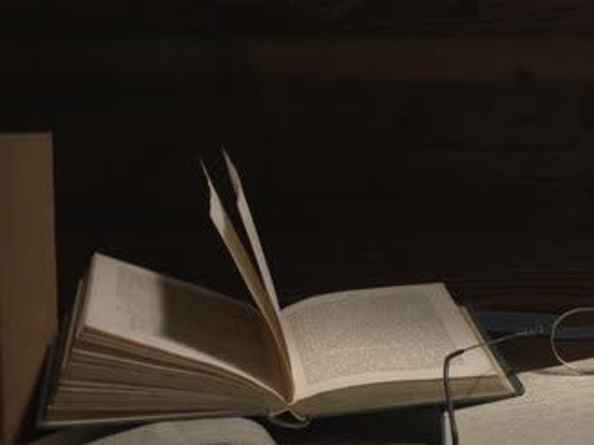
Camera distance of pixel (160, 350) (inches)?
49.0 inches
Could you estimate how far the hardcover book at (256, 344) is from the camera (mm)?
1361 millimetres
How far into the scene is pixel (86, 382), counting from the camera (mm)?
1229 millimetres
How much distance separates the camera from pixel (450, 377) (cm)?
129.4 centimetres
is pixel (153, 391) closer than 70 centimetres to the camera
no
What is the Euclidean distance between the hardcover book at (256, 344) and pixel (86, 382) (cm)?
15.3 centimetres
